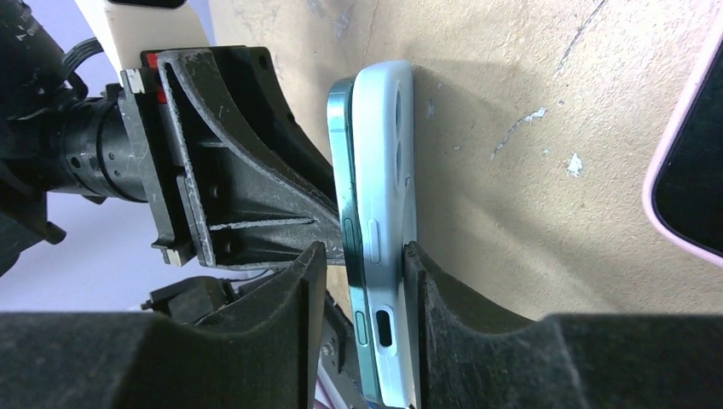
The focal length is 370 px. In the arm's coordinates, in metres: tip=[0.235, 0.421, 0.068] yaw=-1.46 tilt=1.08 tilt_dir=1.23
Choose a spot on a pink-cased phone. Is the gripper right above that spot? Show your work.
Pink-cased phone: pixel (699, 72)
Where the gripper would land: (463, 214)
Offset right in the picture ≈ 0.072 m
Offset up in the picture ≈ 0.074 m
Picture right, in the arm's axes = (cos(yaw), sin(yaw)) = (cos(-1.46), sin(-1.46)) = (0.111, -0.994)
Picture up, in the arm's axes = (-sin(yaw), cos(yaw)) = (0.994, 0.111)
Move = offset right × picture right + offset up × picture up = 0.072 × (0.111, -0.994) + 0.074 × (0.994, 0.111) = (0.082, -0.063) m
Goal = tip + move = (0.235, 0.421) + (0.082, -0.063) = (0.317, 0.358) m
Distance to move = √(0.082² + (-0.063)²) = 0.103 m
Lined up (within 0.02 m)? 0.103 ≥ 0.02, so no
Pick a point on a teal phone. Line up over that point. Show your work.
Teal phone: pixel (339, 94)
Where the gripper would land: (463, 214)
Offset right in the picture ≈ -0.008 m
Offset up in the picture ≈ 0.060 m
Picture right, in the arm's axes = (cos(yaw), sin(yaw)) = (cos(-1.46), sin(-1.46)) = (0.111, -0.994)
Picture up, in the arm's axes = (-sin(yaw), cos(yaw)) = (0.994, 0.111)
Move = offset right × picture right + offset up × picture up = -0.008 × (0.111, -0.994) + 0.060 × (0.994, 0.111) = (0.059, 0.015) m
Goal = tip + move = (0.235, 0.421) + (0.059, 0.015) = (0.294, 0.436) m
Distance to move = √(0.059² + 0.015²) = 0.061 m
Lined up before moving (within 0.02 m)? 0.061 ≥ 0.02, so no
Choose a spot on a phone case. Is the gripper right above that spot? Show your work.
Phone case: pixel (383, 101)
Where the gripper would land: (463, 214)
Offset right in the picture ≈ 0.005 m, after correcting for the viewing angle (in raw pixels, the point is left of the landing spot)
Offset up in the picture ≈ 0.059 m
Picture right, in the arm's axes = (cos(yaw), sin(yaw)) = (cos(-1.46), sin(-1.46)) = (0.111, -0.994)
Picture up, in the arm's axes = (-sin(yaw), cos(yaw)) = (0.994, 0.111)
Move = offset right × picture right + offset up × picture up = 0.005 × (0.111, -0.994) + 0.059 × (0.994, 0.111) = (0.059, 0.002) m
Goal = tip + move = (0.235, 0.421) + (0.059, 0.002) = (0.294, 0.423) m
Distance to move = √(0.059² + 0.002²) = 0.059 m
Lined up (within 0.02 m)? 0.059 ≥ 0.02, so no
